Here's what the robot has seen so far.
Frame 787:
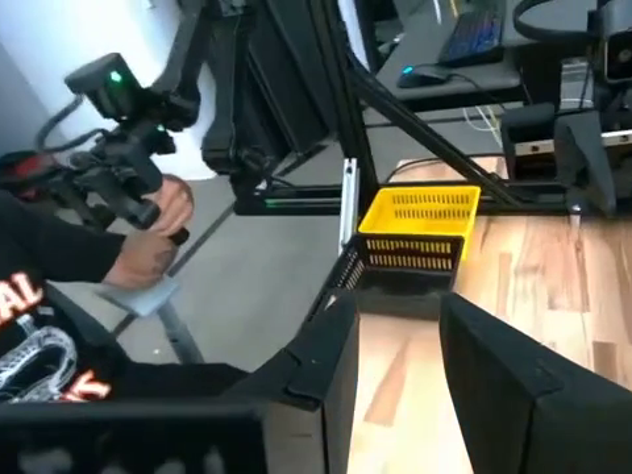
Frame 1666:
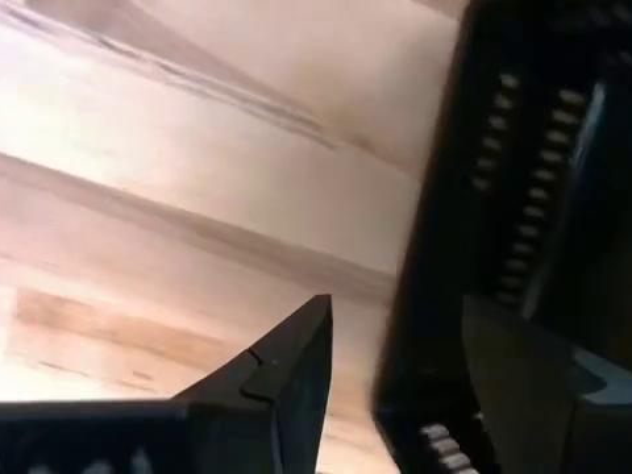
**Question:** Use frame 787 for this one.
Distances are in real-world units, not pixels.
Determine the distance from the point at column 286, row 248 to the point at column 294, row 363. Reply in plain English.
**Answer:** Straight-line distance, the point at column 286, row 248 to the point at column 294, row 363: 91 inches.

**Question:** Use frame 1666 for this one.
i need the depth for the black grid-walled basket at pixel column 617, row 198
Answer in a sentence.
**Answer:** The depth at the black grid-walled basket at pixel column 617, row 198 is 6 inches.

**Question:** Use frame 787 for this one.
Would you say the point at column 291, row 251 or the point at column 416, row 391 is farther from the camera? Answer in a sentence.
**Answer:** Given the point at column 291, row 251 and the point at column 416, row 391, the farther one from the lens is the point at column 291, row 251.

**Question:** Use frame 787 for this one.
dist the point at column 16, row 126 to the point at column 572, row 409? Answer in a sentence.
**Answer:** The real-world distance between the point at column 16, row 126 and the point at column 572, row 409 is approximately 146 inches.

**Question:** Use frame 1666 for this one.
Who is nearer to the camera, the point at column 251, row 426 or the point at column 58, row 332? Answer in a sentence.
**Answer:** Between the point at column 251, row 426 and the point at column 58, row 332, the one that comes first in depth is the point at column 251, row 426.

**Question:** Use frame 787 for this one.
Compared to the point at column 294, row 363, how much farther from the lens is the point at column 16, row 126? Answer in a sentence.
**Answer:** Along the optical axis, the point at column 16, row 126 is offset behind the point at column 294, row 363 by 118 inches.

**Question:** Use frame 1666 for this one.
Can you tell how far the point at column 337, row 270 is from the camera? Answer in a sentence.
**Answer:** The camera is separated from the point at column 337, row 270 by 6 inches.

